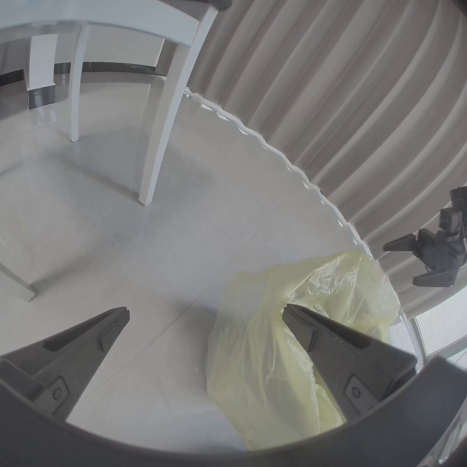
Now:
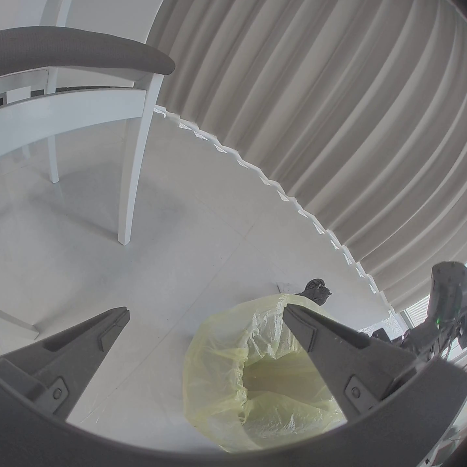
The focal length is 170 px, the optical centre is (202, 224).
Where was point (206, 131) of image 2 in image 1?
[229, 112]
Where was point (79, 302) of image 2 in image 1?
[88, 262]
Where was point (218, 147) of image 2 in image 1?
[240, 129]
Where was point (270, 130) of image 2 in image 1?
[297, 114]
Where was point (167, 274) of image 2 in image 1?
[191, 241]
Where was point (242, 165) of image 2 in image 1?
[265, 149]
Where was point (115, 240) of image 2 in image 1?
[135, 199]
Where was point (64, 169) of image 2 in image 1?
[84, 131]
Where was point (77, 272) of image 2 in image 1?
[89, 229]
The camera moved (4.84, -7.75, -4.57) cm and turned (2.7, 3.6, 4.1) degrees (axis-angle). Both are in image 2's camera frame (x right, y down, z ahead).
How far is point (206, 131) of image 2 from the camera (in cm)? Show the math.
In image 1: (229, 112)
Lens distortion: too large to triangulate
Estimated depth ≈ 131.6 cm
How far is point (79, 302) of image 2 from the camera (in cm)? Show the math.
In image 1: (88, 262)
Lens distortion: too large to triangulate
Estimated depth ≈ 32.1 cm
